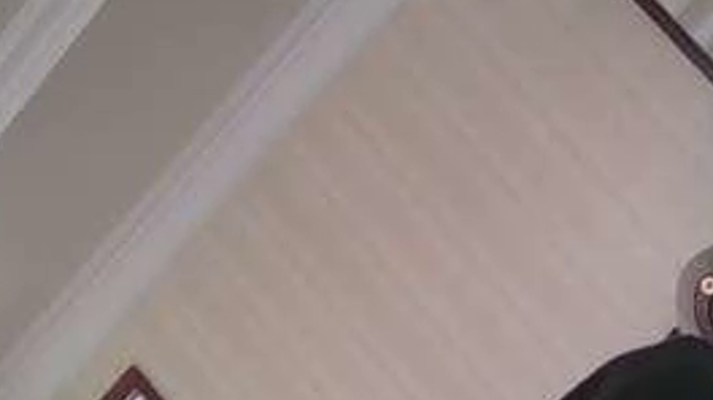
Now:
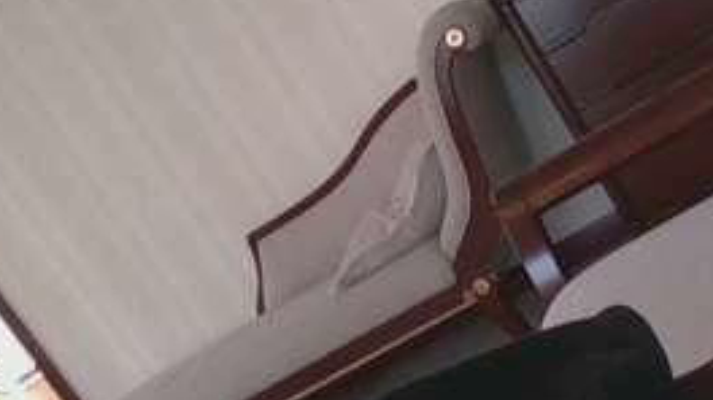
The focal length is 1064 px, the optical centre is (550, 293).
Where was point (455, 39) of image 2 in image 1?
[710, 286]
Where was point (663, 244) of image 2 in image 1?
out of view
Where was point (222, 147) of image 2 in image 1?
out of view
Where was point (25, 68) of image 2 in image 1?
[327, 382]
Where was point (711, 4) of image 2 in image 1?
out of view
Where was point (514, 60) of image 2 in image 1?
out of view
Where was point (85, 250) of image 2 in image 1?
out of view
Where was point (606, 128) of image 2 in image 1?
out of view
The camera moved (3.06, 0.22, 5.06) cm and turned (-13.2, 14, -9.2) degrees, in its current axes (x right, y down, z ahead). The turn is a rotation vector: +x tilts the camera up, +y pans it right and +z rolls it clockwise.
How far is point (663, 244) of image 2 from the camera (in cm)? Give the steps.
In image 1: out of view, so can't triangulate
Estimated depth ≈ 133.6 cm
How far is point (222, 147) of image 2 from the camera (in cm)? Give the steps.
In image 1: out of view, so can't triangulate
Estimated depth ≈ 346.3 cm
